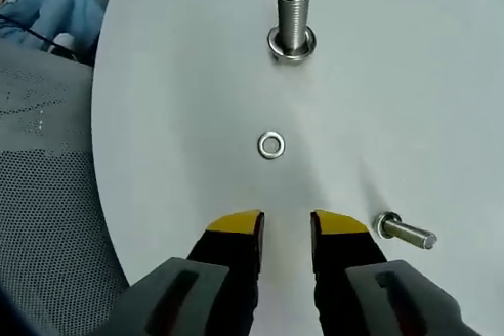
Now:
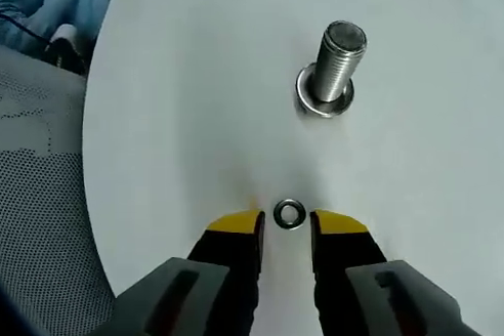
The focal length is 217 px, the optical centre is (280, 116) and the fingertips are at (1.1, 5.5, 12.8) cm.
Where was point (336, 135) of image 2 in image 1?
[306, 78]
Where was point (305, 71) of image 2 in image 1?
[274, 30]
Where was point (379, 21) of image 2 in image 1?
out of view
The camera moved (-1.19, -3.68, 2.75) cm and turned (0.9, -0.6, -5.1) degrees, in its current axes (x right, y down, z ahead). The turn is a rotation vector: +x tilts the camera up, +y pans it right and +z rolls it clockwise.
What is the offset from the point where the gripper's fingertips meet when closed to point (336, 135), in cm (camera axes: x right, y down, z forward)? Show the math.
In image 1: (306, 78)
Lens distortion: small
With the camera's turn undone = (306, 78) rotated by (-0.9, 0.6, 5.1) degrees = (311, 84)
Shift in y = 84 - 135 = -51 px
Pixels from centre = 84 - 116 = -32 px
Depth = (focal length × move down - pixels from centre × move ahead) / shift = (217 × (-3.68) - (-32) × 2.75) / (-51) = (-798.56 - (-88)) / (-51) = -710.56 / (-51) = 13.9 cm
Right of the camera = (x - centre x) × depth / focal length = (336 - 280) × 13.9 / 217 = 3.6 cm
Down from the camera = (y - centre y) × depth / focal length = (135 - 116) × 13.9 / 217 = 1.2 cm
Offset = (right, down, depth) - fingertips = (3.6, 1.2, 13.9) - (1.1, 5.5, 12.8) = (2.5, -4.3, 1.1) cm
If I closed now, would that point be between the fingertips? no
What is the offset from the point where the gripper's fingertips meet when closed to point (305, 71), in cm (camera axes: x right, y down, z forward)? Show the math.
In image 1: (274, 30)
Lens distortion: too large to triangulate
Depth ≈ 13.4 cm
Right of the camera = (x - centre x) × depth / focal length = (305 - 280) × 13.4 / 217 = 1.5 cm
Down from the camera = (y - centre y) × depth / focal length = (71 - 116) × 13.4 / 217 = -2.8 cm
Offset = (right, down, depth) - fingertips = (1.5, -2.8, 13.4) - (1.1, 5.5, 12.8) = (0.4, -8.3, 0.6) cm
If I closed now, would that point be between the fingertips? no
